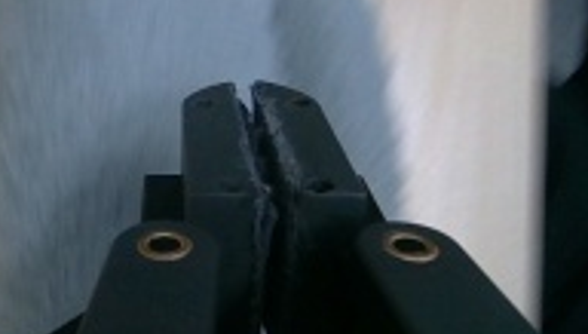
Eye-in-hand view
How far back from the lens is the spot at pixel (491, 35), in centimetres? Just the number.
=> 19
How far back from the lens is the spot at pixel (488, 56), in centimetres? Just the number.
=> 19
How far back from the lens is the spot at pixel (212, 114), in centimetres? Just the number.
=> 10
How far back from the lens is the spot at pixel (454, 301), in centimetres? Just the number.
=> 7
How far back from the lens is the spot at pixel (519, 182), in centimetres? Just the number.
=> 18
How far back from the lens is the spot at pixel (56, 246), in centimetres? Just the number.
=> 11
